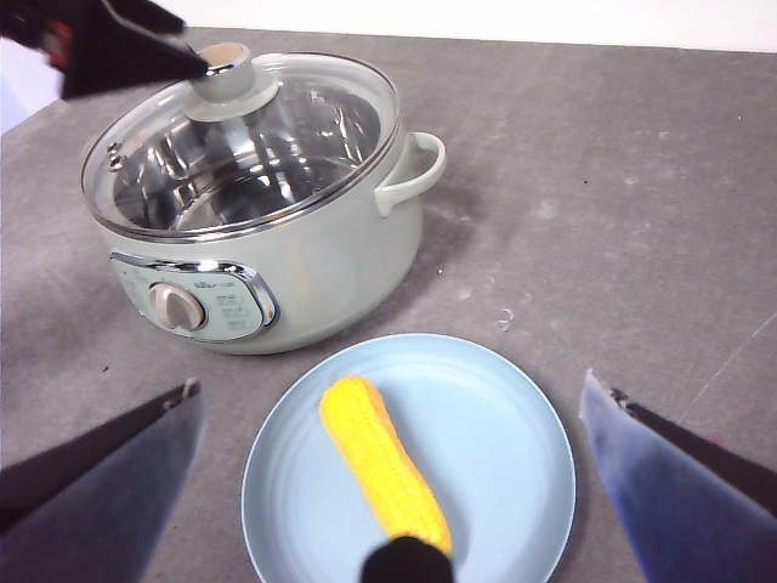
Question: fingertips to the corn @ 383,463 under 100 mm?
Answer: no

Question: fingertips to the steamer @ 302,275 under 320 mm?
Answer: yes

Question: fingertips to the plate @ 509,437 under 400 mm?
Answer: yes

